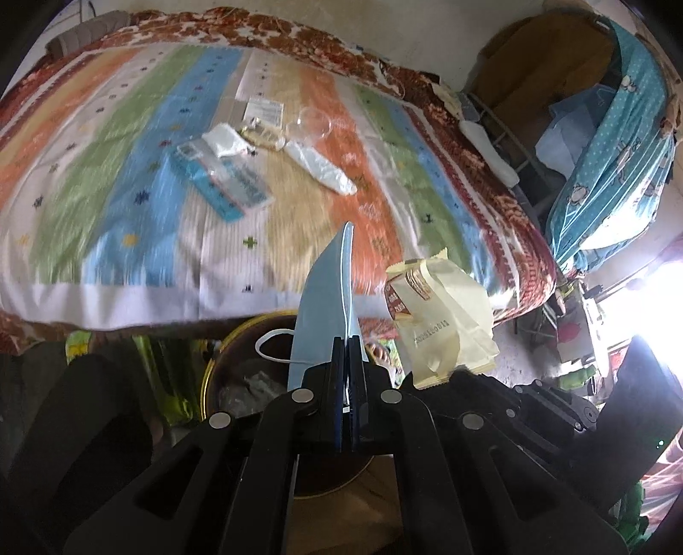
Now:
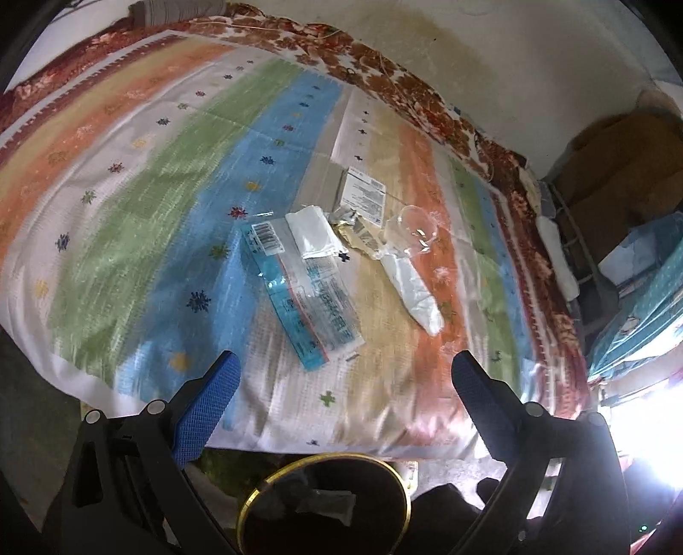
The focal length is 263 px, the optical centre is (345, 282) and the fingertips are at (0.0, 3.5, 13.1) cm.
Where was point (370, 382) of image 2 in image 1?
[288, 228]
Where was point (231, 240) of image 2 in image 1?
[162, 159]
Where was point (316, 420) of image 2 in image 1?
[244, 262]
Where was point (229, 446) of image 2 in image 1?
[178, 316]
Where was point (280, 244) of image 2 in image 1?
[199, 152]
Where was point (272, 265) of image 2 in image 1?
[194, 165]
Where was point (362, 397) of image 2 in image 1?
[282, 239]
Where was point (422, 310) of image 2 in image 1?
[330, 178]
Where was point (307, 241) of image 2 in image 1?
[219, 145]
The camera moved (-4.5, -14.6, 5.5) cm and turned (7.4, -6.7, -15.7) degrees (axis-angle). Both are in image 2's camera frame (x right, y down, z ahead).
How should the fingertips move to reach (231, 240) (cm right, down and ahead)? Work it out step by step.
Match in image 1: (162, 159)
Lens distortion: too large to triangulate
Depth ~ 26.4 cm
Right of the camera ~ -12.4 cm
Down from the camera ~ -4.5 cm
From the fingertips = (right, down, depth) - fingertips = (-12.4, -4.5, 26.4) - (0.0, 3.5, 13.1) = (-12.4, -8.0, 13.3) cm
Would closing now pinch that exact spot? no
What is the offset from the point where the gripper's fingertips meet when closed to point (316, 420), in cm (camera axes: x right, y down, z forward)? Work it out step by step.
Match in image 1: (244, 262)
Lens distortion: too large to triangulate
Depth ~ 23.1 cm
Right of the camera ~ -2.8 cm
Down from the camera ~ 13.5 cm
From the fingertips = (right, down, depth) - fingertips = (-2.8, 13.5, 23.1) - (0.0, 3.5, 13.1) = (-2.8, 10.0, 10.0) cm
Would closing now pinch that exact spot? no
